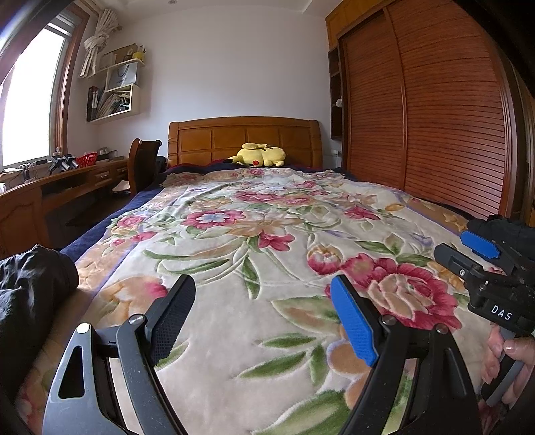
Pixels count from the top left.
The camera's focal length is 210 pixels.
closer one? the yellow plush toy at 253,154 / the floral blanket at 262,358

The floral blanket, I think.

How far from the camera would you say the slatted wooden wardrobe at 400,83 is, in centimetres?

It's 80.8 centimetres away.

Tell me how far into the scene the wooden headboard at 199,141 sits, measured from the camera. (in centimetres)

Roughly 161.4 centimetres from the viewpoint.

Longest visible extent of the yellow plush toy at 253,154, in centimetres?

My estimate is 36.9 centimetres.

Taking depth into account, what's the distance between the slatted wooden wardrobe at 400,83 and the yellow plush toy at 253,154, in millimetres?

I get 1186 millimetres.

